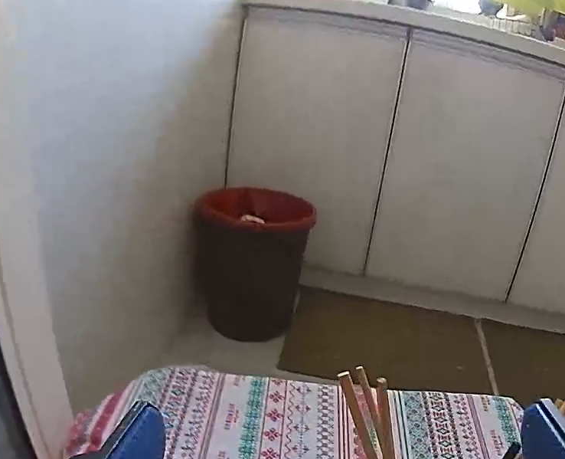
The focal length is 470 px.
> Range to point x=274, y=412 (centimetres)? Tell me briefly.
The depth of point x=274, y=412 is 50.6 centimeters.
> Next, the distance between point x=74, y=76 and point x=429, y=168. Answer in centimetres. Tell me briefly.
Straight-line distance, point x=74, y=76 to point x=429, y=168: 84.8 centimeters.
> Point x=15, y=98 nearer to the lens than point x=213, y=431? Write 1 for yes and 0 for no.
1
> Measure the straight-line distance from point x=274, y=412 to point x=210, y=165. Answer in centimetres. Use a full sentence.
The vector from point x=274, y=412 to point x=210, y=165 has a length of 71.7 centimeters.
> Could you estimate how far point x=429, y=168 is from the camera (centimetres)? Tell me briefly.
The camera depth at point x=429, y=168 is 110.8 centimeters.
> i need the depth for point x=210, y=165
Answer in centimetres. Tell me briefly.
By my estimate, point x=210, y=165 is 110.7 centimeters from the camera.
